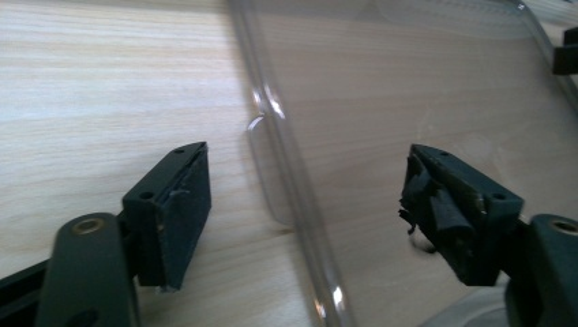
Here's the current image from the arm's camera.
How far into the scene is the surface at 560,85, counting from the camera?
27.8cm.
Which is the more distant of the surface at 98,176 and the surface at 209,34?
The surface at 209,34.
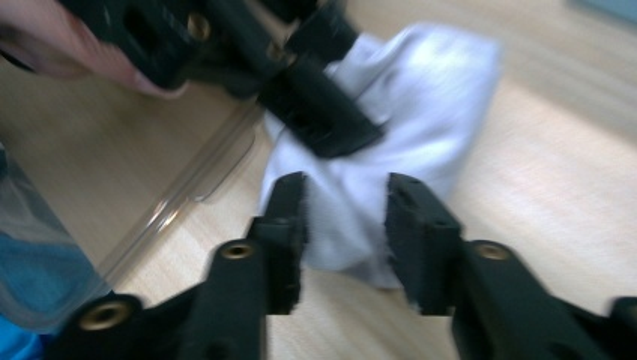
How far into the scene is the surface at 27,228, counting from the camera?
17.0cm.
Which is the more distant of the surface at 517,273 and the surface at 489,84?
The surface at 489,84.
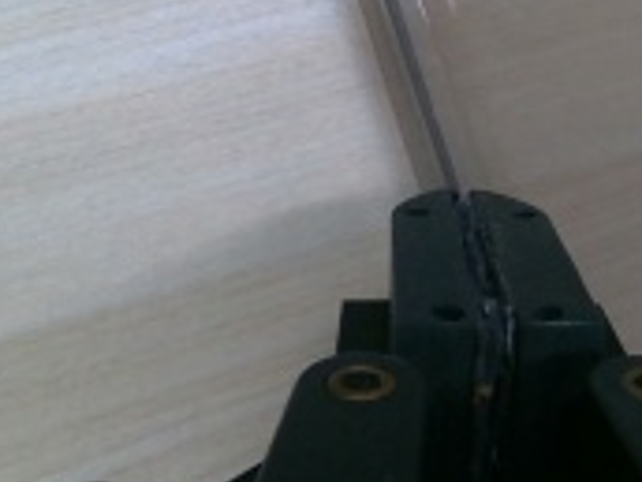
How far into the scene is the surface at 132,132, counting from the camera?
12.3cm.
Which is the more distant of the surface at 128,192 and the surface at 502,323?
The surface at 128,192.
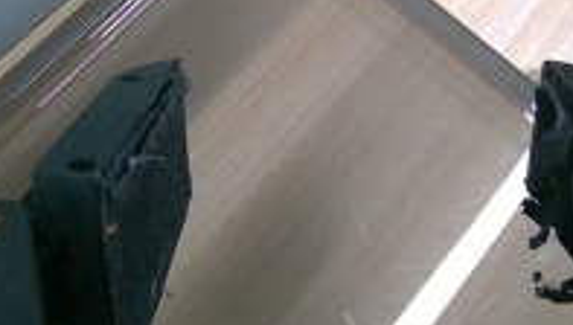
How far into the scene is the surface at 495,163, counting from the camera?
16.7cm.
